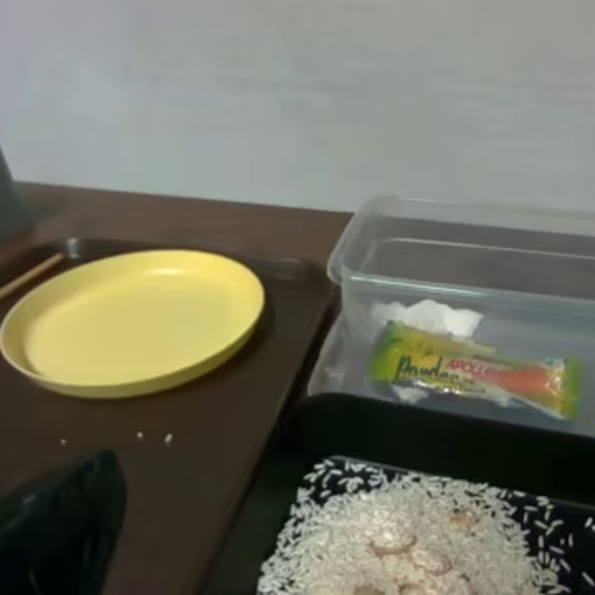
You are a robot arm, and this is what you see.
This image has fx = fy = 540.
Need the left-right offset of the black tray at pixel x=592, y=473 wrt the fingertips. Use cm. Round it.
=> right by 11
How far in front of the end effector tip, along its axis, is the black tray at pixel x=592, y=473 (cm)? Round it. Number only.
=> 14
Distance, please: fingertips to the yellow plate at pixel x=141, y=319. Use cm. Round it. Number only.
=> 37
